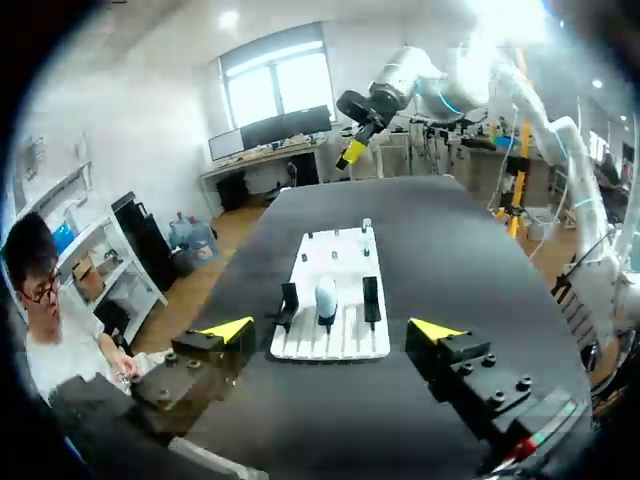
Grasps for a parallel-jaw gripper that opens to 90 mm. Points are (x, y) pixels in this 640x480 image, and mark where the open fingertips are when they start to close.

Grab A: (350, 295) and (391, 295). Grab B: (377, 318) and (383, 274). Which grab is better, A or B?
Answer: A

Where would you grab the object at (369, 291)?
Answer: [[356, 309], [386, 306]]

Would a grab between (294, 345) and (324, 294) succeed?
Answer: No

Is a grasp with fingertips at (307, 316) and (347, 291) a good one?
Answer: Yes

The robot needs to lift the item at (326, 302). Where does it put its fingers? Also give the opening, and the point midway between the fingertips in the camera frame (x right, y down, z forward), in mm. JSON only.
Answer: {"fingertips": [[311, 305], [343, 305]], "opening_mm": 44, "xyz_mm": [-3, 81, 272]}

